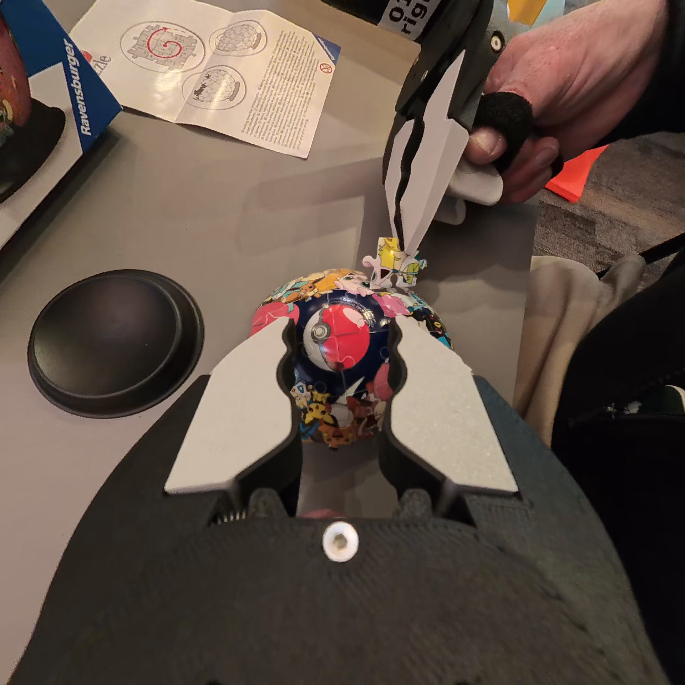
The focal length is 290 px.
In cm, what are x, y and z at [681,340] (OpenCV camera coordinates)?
(19.2, -0.1, 16.2)

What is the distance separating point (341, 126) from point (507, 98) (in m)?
0.144

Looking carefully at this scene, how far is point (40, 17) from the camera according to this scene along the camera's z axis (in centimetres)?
15.6

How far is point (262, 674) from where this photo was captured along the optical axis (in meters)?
0.037

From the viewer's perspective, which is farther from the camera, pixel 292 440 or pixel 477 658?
pixel 292 440

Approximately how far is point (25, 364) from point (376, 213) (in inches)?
9.54

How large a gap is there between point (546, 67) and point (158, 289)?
246 mm

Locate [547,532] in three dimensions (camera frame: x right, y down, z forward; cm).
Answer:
(3.8, 3.5, 5.4)

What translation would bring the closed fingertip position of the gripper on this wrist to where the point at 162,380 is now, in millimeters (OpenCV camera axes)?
(-101, 32, 18)

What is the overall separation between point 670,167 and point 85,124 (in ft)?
7.632

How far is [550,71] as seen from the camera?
0.500 feet

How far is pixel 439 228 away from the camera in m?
0.231

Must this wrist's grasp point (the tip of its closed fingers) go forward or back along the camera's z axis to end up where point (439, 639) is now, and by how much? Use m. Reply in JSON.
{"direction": "back", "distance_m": 0.103}

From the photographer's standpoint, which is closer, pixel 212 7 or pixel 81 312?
pixel 81 312

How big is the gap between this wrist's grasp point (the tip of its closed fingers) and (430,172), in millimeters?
89

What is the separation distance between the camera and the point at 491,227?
0.783 feet

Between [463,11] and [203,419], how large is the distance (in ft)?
0.766

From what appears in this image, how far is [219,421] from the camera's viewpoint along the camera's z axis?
7.6 centimetres

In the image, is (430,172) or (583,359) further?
(583,359)

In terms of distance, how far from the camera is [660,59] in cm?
16.3

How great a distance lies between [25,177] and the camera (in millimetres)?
165

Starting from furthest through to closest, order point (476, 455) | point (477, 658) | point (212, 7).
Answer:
1. point (212, 7)
2. point (476, 455)
3. point (477, 658)

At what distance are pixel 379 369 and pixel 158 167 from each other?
219mm

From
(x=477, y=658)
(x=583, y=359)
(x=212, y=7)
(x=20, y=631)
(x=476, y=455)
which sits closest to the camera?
(x=477, y=658)

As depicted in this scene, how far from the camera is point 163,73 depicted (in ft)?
0.766

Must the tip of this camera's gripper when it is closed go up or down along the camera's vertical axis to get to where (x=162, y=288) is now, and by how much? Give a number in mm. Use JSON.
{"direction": "up", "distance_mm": 22}

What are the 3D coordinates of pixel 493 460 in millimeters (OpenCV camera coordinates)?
(35, 27, 66)
